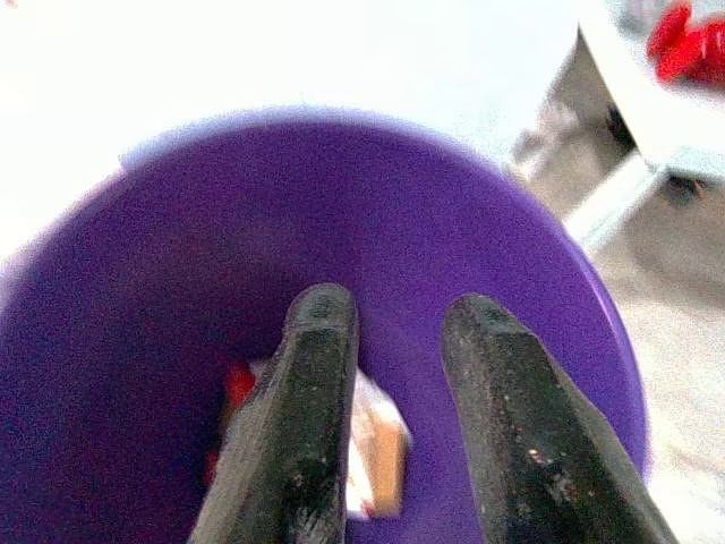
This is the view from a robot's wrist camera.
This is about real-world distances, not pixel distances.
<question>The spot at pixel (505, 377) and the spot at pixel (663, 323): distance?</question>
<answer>Approximately 1031 mm</answer>
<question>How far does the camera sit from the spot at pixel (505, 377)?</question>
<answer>Approximately 68 mm</answer>
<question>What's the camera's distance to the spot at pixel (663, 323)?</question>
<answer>Approximately 917 mm</answer>
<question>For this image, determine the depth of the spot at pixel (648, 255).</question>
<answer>Approximately 1002 mm</answer>
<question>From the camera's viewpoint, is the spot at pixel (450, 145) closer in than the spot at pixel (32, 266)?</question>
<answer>No</answer>
